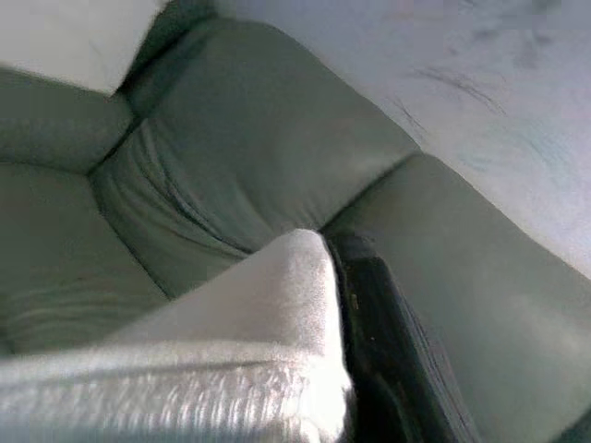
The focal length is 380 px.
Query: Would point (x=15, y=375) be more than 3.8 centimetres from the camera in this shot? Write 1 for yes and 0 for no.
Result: 1
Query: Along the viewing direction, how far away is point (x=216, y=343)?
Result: Roughly 7.6 centimetres.
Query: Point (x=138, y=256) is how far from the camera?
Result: 76.6 centimetres from the camera.
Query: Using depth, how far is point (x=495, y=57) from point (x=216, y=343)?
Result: roughly 91.0 centimetres
